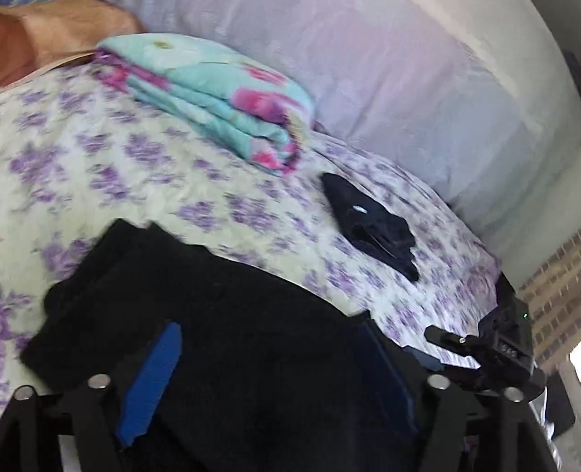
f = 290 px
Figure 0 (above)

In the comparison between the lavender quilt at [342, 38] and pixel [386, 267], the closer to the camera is pixel [386, 267].
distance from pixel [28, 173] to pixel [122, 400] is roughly 23.5 cm
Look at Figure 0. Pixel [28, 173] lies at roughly 16.6 cm from the camera.
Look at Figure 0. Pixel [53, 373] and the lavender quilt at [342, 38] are 90.3 cm apart.
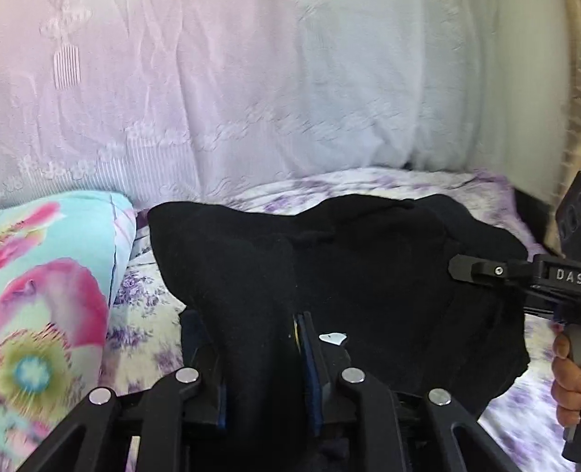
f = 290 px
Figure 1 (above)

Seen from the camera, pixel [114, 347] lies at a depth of 29.2 cm.
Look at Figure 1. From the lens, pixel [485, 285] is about 16.3 cm away.
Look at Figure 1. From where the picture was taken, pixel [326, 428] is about 6.1 cm away.
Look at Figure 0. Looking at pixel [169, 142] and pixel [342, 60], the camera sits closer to pixel [169, 142].
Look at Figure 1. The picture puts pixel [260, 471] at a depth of 7.1 cm.
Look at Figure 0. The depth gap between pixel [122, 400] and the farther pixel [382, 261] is 49.4 cm.
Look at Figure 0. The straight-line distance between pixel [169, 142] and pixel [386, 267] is 44.3 cm.
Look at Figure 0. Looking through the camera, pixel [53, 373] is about 8.8 cm away.
